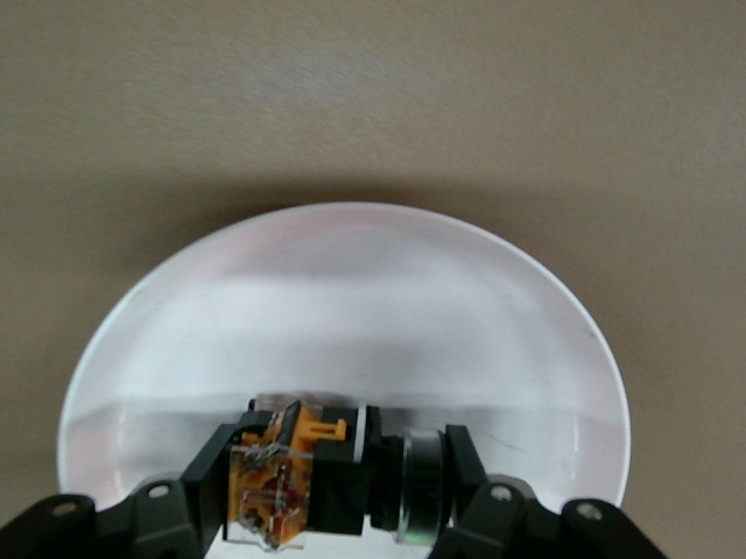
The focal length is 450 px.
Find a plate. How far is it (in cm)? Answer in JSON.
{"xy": [400, 309], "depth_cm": 15.0}
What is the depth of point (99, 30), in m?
0.124
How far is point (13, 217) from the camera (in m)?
0.135
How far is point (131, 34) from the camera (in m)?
0.125
